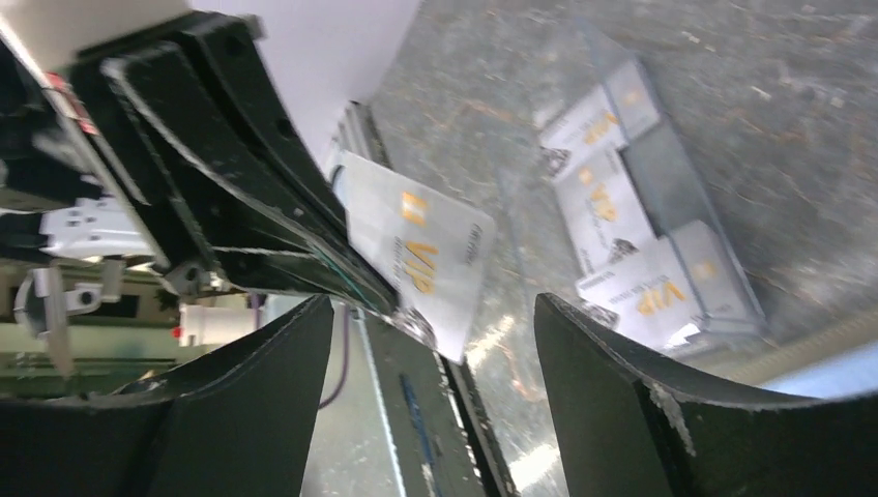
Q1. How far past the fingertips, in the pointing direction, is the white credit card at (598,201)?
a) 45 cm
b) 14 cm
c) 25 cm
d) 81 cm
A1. b)

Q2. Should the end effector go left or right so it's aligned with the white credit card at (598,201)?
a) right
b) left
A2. a)

